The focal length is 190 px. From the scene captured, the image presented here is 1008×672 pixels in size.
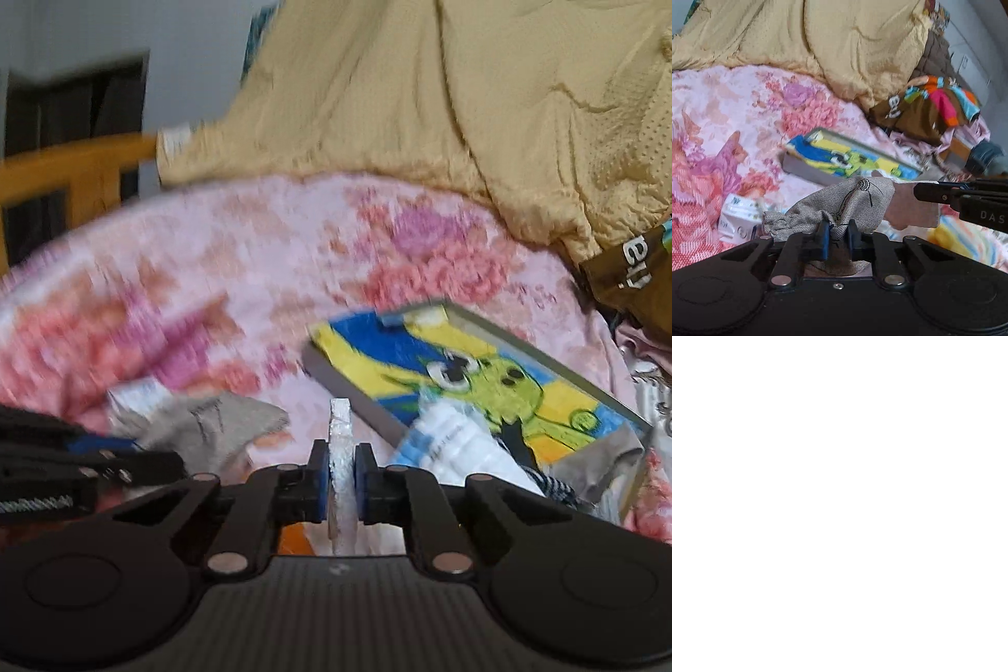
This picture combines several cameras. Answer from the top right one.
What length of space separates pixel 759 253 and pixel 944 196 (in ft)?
0.549

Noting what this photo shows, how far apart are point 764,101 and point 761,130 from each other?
0.222 metres

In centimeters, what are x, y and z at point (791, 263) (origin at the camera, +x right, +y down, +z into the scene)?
(-1.9, 3.8, 6.9)

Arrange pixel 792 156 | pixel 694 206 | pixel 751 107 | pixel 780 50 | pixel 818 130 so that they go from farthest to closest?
pixel 780 50
pixel 818 130
pixel 751 107
pixel 792 156
pixel 694 206

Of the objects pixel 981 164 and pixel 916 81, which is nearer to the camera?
pixel 981 164

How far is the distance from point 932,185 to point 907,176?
383 millimetres

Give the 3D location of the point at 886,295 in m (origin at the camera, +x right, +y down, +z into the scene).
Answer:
(0.015, 0.040, 0.051)

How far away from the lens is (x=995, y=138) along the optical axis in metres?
2.146

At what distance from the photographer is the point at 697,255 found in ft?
0.286

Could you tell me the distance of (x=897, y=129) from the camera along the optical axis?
0.732 metres

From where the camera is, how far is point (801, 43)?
0.724m

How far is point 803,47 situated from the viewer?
728mm

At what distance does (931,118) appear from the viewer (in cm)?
66.8

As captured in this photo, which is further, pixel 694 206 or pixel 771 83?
pixel 771 83

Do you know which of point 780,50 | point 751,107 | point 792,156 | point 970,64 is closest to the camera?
point 792,156

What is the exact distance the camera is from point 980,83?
4.948 ft

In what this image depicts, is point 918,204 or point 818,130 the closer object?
point 918,204

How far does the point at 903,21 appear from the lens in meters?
0.831

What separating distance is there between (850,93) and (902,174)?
1.286ft

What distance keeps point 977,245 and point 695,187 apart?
1.145 ft

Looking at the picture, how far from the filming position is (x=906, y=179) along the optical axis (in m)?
0.546

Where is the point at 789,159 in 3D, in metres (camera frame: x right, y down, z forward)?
(-0.095, -0.016, 0.356)

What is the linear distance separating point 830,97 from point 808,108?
13.2cm
